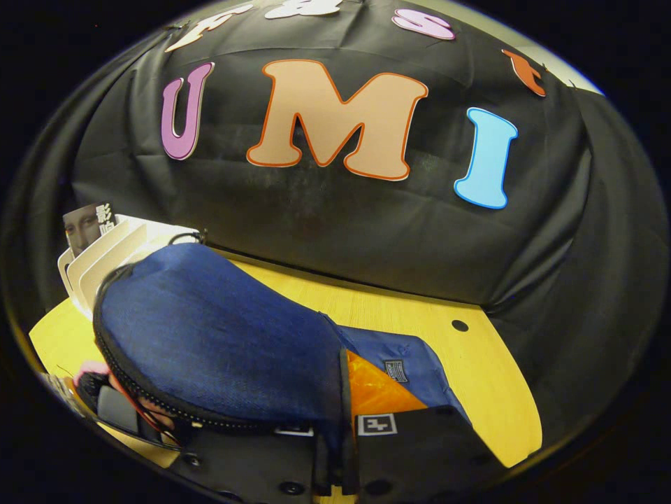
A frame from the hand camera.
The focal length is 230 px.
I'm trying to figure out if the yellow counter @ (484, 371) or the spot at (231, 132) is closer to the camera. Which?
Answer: Looks like the yellow counter @ (484, 371).
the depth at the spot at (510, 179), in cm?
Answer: Roughly 41.7 centimeters.
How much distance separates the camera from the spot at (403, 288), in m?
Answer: Its depth is about 0.574 meters.
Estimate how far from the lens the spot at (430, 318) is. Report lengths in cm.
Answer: Approximately 49.2 centimeters.
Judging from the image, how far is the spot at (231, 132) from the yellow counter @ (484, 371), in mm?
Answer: Straight line: 797 millimeters.
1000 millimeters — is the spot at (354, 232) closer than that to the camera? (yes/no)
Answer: Yes.
